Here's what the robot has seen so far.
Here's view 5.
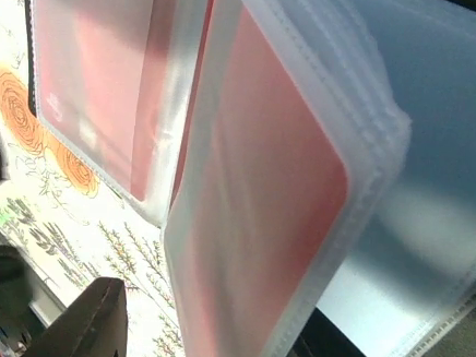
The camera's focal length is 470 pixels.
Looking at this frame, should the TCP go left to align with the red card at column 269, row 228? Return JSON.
{"answer": false}
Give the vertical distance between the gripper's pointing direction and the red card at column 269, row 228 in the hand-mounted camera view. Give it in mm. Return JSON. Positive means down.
{"down_mm": -29}
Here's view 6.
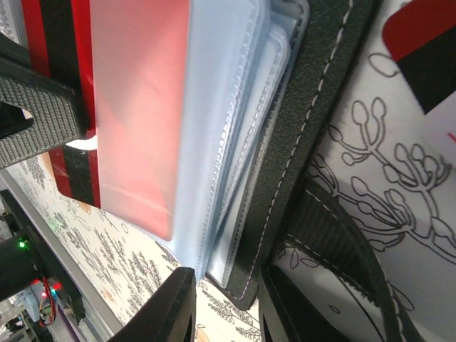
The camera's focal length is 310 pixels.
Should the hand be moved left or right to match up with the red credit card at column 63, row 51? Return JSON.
{"answer": "left"}
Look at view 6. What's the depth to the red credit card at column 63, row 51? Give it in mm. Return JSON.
{"answer_mm": 91}
